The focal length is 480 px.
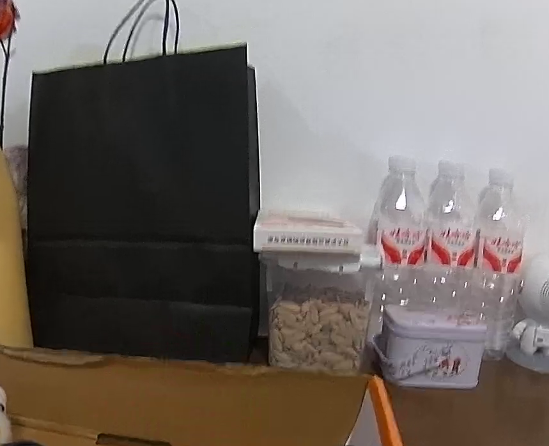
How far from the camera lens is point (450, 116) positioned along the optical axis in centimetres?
55.9

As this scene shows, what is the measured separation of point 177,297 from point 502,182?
1.313 feet

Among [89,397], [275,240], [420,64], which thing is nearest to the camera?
[89,397]

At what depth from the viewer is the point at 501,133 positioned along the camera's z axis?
0.557 meters

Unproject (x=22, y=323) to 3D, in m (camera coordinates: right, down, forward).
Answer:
(-0.244, 0.091, 0.410)

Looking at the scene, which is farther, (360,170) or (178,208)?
(360,170)

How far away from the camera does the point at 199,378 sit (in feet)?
0.970

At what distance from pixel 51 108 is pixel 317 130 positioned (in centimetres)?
30.7

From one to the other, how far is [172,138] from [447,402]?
1.213ft

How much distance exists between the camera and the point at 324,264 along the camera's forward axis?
1.435ft

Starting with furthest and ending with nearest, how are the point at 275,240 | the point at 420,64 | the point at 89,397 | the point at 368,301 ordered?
the point at 420,64 → the point at 368,301 → the point at 275,240 → the point at 89,397

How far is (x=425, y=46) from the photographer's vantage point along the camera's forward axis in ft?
1.817

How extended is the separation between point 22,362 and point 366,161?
0.436 meters

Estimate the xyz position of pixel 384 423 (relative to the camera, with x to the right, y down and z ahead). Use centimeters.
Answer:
(6.0, 9.9, 22.6)

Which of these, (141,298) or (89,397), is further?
(141,298)

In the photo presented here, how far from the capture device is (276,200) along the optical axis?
1.907 ft

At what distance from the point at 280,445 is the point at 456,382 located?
235 mm

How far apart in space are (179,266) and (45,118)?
229 millimetres

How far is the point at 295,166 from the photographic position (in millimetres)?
577

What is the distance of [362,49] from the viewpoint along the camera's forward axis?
560mm

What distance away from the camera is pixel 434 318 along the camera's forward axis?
18.33 inches

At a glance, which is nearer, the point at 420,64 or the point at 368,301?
the point at 368,301

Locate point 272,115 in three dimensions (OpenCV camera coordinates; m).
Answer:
(0.001, -0.132, 0.573)
